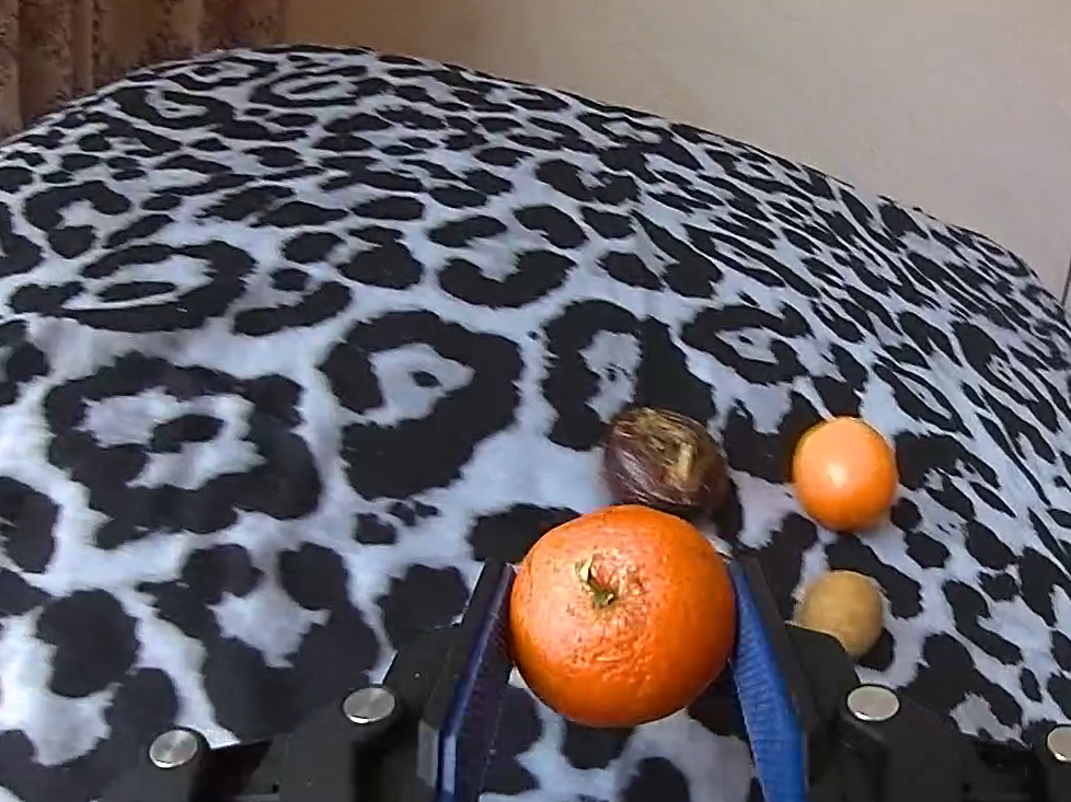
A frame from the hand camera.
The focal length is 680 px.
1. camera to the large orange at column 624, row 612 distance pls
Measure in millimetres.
99
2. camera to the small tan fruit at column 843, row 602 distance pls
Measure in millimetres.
183
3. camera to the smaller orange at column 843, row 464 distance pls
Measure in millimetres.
222
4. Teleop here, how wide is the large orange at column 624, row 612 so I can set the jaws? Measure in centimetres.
3.6
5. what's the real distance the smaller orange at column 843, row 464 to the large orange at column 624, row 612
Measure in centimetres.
14.5
